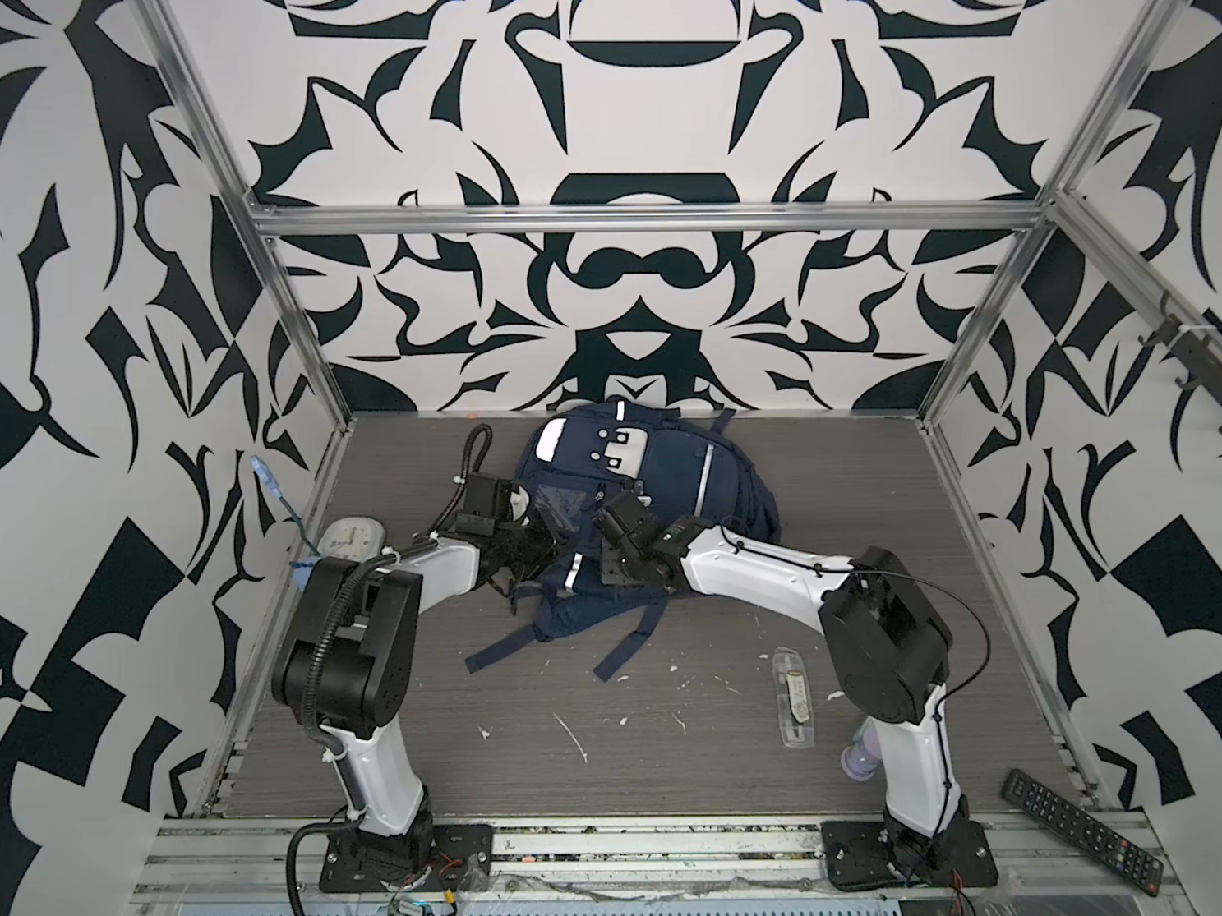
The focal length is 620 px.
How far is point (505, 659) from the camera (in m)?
0.921
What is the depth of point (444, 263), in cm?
103.5
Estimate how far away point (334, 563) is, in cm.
53.6
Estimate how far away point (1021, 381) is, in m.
1.022
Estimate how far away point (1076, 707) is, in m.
0.909
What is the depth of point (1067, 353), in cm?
92.5
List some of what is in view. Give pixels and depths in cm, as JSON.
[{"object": "clear plastic pen box", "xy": [795, 715], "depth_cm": 85.4}, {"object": "black remote control", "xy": [1101, 843], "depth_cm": 75.5}]
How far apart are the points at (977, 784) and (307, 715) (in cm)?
81.0
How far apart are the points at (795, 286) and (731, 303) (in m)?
0.111
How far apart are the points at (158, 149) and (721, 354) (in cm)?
89.6
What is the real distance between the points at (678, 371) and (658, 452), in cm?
21.8
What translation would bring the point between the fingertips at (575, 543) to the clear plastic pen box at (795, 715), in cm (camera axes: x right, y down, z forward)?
30.8, 22.4, -11.9
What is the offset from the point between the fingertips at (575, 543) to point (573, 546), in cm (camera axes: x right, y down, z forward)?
-0.3, 0.3, -2.1
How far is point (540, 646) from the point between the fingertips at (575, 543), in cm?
16.3
